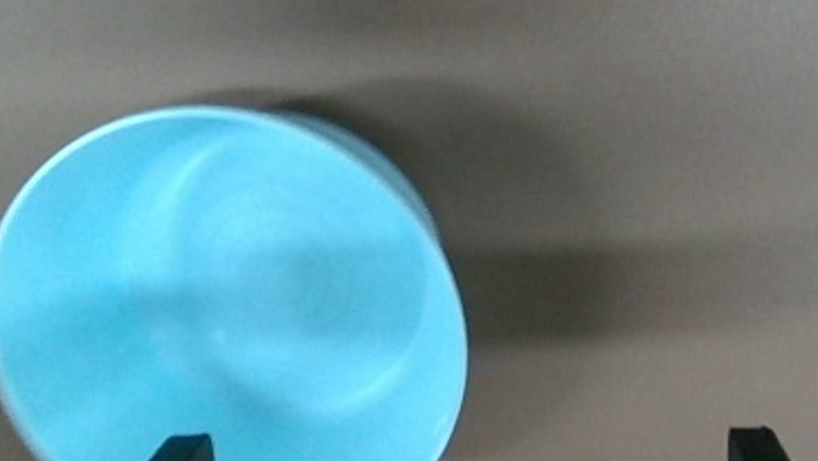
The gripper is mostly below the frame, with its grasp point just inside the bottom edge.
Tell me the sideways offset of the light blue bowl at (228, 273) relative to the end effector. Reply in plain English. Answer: Centering the tool tip on the light blue bowl calls for a sideways translation of 7.7 centimeters to the left.
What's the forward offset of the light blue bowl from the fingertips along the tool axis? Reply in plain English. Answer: The forward distance from the fingertips along the approach axis to the light blue bowl is 9.2 centimeters.
